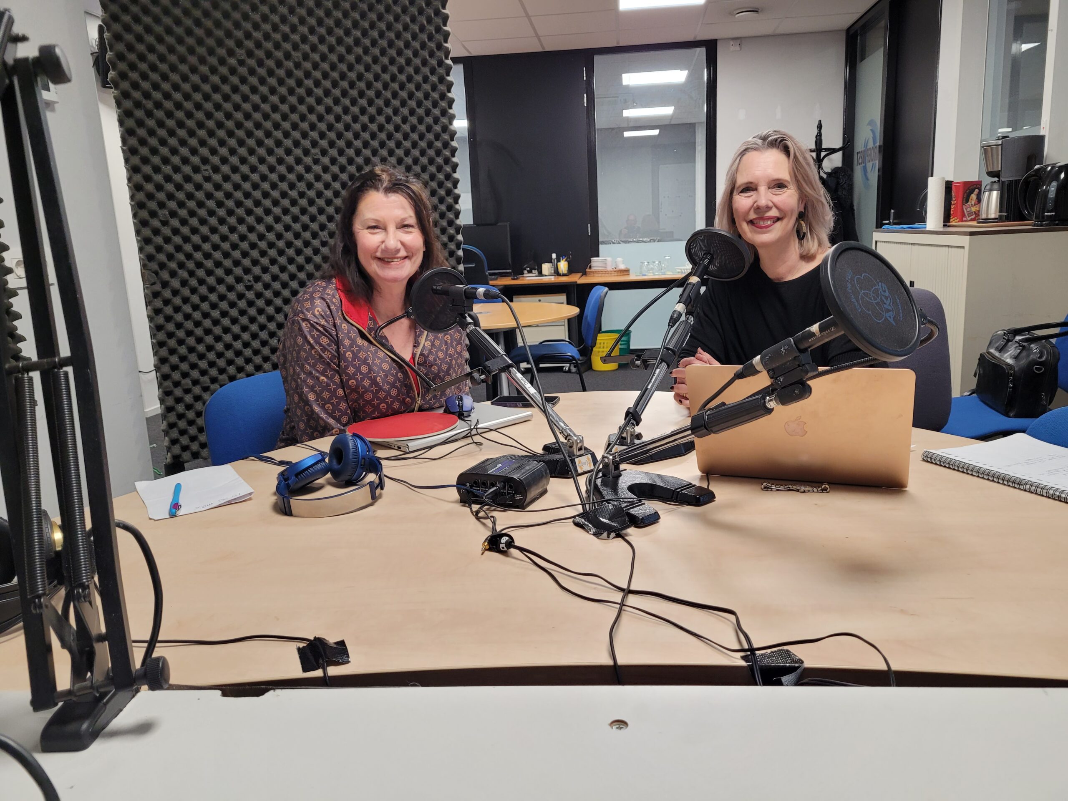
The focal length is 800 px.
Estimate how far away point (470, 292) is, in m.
1.43
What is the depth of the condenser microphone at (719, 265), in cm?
140.3
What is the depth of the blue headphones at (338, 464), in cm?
124.8
